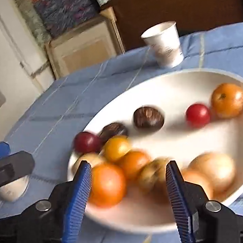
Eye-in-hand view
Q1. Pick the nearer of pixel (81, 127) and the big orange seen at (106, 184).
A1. big orange seen at (106, 184)

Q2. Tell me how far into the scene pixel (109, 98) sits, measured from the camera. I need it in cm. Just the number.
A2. 45.1

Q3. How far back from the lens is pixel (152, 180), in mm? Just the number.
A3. 187

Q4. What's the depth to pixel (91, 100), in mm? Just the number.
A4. 492

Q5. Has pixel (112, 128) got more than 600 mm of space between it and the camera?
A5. no

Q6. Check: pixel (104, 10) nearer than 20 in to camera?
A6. no

